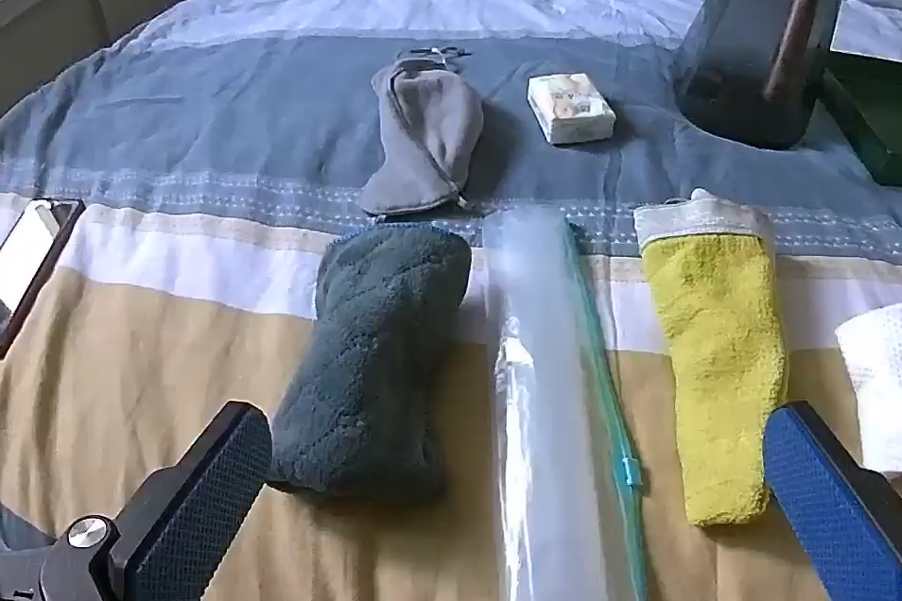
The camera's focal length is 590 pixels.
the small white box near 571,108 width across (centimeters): 5.9
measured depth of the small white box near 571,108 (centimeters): 44.7
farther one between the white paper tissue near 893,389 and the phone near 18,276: phone
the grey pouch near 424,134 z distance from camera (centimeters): 42.7
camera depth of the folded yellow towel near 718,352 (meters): 0.273
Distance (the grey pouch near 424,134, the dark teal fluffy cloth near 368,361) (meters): 0.221
